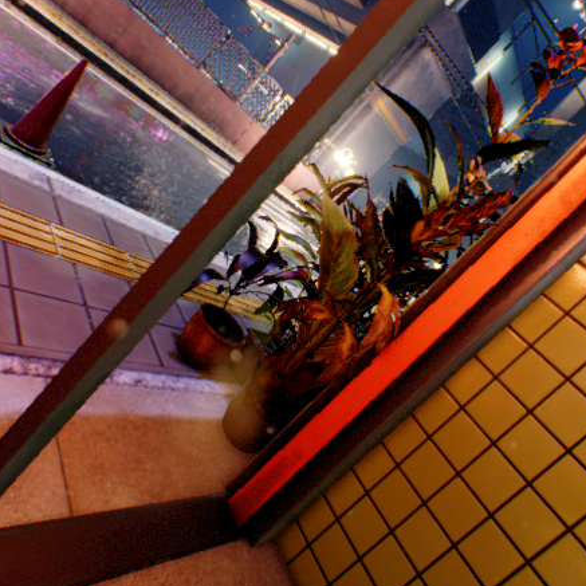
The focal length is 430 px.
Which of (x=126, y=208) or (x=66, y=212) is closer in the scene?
(x=66, y=212)

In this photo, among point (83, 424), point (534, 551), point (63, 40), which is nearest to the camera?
point (534, 551)

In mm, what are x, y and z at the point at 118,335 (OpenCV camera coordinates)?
(-302, 70, 759)

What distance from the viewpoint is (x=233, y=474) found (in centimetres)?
205

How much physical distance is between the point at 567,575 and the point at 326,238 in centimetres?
149

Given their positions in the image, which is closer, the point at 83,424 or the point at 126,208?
the point at 83,424

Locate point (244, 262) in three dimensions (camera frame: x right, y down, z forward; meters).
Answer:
(-0.23, -0.15, 2.01)

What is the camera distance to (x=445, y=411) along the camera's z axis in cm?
167

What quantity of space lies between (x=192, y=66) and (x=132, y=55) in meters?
1.52

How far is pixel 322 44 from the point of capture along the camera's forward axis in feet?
72.7

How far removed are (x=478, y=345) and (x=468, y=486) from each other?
49 cm

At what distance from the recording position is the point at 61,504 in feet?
4.52

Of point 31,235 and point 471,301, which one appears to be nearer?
point 471,301

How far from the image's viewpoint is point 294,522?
1.91 metres

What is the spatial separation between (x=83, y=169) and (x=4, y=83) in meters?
1.27

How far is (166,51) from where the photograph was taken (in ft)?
33.1

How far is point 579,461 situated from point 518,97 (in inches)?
1045

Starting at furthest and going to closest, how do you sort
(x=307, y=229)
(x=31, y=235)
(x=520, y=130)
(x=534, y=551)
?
(x=520, y=130) → (x=307, y=229) → (x=31, y=235) → (x=534, y=551)

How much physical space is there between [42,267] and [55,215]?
586 millimetres

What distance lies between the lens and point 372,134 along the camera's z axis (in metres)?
17.9

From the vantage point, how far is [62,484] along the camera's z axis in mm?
1423

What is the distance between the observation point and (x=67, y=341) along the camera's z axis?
1.88m

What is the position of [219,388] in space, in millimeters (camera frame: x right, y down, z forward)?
(-410, 516, 2467)
